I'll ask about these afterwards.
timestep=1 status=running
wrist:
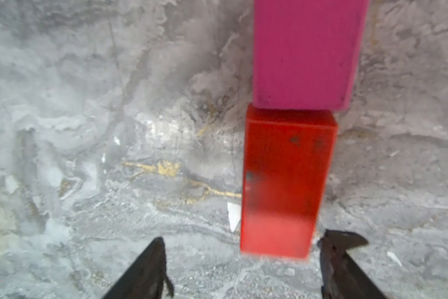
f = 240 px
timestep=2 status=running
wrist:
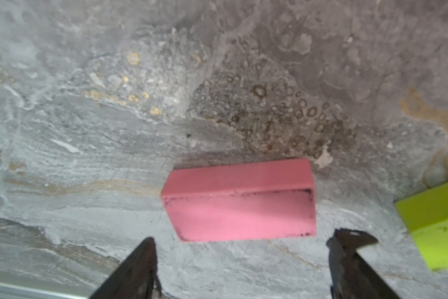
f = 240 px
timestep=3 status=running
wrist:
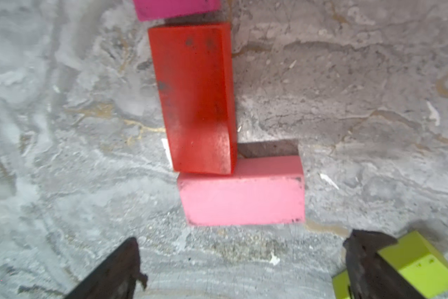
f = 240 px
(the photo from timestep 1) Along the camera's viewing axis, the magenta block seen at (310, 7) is six centimetres out.
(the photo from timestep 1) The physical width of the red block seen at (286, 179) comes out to three centimetres.
